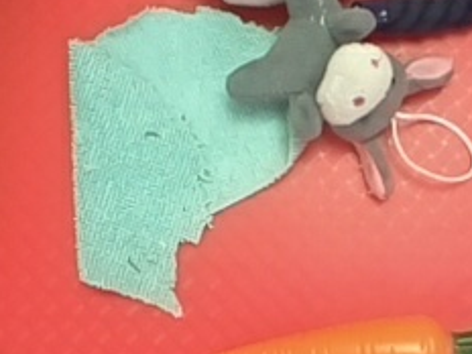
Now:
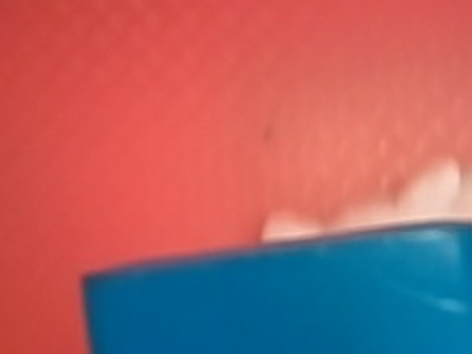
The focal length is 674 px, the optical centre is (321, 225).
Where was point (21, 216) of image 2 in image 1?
out of view
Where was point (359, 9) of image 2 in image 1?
out of view
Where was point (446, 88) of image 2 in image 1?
out of view
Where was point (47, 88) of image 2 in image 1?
out of view
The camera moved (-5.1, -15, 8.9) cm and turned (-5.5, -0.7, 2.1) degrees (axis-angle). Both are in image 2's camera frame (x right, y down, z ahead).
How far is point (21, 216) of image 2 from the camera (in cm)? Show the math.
In image 1: out of view, so can't triangulate
Estimated depth ≈ 20.3 cm
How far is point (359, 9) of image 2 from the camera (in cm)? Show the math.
In image 1: out of view, so can't triangulate
Estimated depth ≈ 20.3 cm
